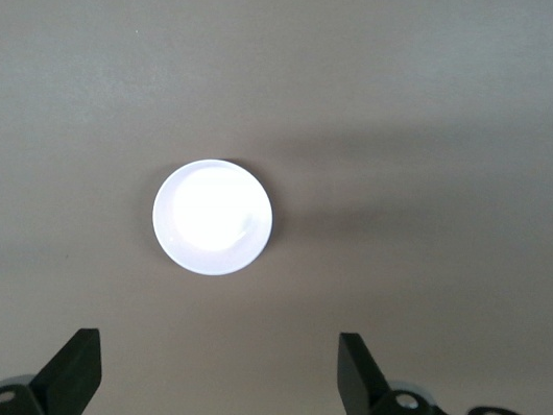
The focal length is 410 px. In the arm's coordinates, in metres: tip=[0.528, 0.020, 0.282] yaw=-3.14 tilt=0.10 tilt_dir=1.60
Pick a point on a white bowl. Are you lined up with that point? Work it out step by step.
White bowl: at (213, 211)
Where the gripper would land: (235, 211)
Gap right in the image ≈ -0.023 m
Gap up in the image ≈ 0.001 m
Image right, in the arm's axes = (cos(yaw), sin(yaw)) = (cos(-3.14), sin(-3.14)) = (-1.000, -0.002)
Image up, in the arm's axes = (-sin(yaw), cos(yaw)) = (0.002, -1.000)
Move = gap right × image right + gap up × image up = -0.023 × (-1.000, -0.002) + 0.001 × (0.002, -1.000) = (0.023, -0.001) m
Target = tip + move = (0.528, 0.020) + (0.023, -0.001) = (0.551, 0.019) m
Distance to move = √(0.023² + (-0.001)²) = 0.023 m
Lined up (within 0.02 m)? 0.023 ≥ 0.02, so no
